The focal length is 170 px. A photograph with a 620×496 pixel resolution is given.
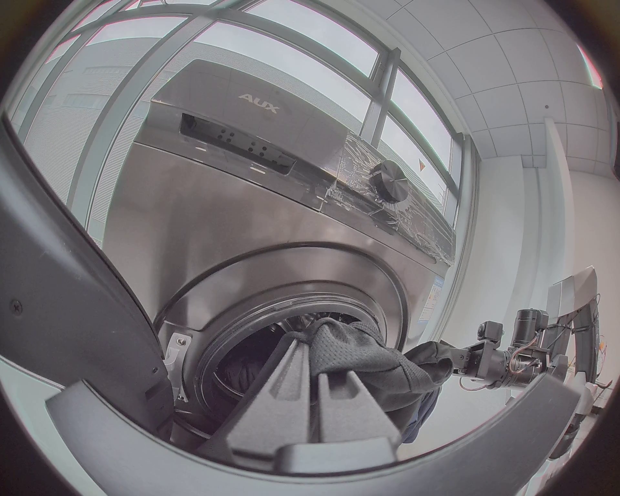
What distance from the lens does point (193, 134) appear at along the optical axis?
0.389 ft

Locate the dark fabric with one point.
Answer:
(368, 362)

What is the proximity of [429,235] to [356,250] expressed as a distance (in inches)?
6.51

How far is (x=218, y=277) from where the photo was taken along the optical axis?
15.7 centimetres

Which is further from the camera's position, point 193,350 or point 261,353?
point 261,353

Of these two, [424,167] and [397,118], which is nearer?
[397,118]

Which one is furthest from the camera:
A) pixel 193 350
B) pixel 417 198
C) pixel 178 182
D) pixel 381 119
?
pixel 381 119

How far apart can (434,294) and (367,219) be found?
0.288 meters

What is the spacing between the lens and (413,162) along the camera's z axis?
4.462 feet

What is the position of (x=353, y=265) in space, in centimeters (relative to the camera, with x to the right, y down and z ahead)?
(5.8, 2.6, 22.1)

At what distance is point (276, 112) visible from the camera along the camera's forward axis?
14.3cm

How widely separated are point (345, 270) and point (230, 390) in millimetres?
330

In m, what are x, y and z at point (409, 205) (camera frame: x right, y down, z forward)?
(0.157, -0.065, 0.236)

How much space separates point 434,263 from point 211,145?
0.406 m

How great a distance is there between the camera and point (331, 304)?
210mm

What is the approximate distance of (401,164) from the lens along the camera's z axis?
1293 millimetres

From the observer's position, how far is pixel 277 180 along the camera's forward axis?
157mm

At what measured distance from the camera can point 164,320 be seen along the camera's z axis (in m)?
0.139
